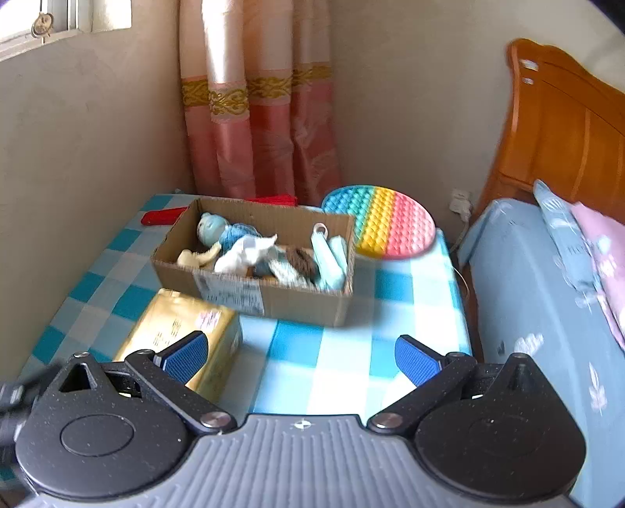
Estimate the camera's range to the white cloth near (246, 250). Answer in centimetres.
approximately 33.3 cm
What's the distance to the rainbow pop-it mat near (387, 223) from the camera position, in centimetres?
approximately 45.8 cm
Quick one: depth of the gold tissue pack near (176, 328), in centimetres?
approximately 24.4 cm
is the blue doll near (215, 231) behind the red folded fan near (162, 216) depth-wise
no
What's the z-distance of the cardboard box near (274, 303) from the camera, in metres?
approximately 0.304 m
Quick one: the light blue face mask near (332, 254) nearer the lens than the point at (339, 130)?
yes
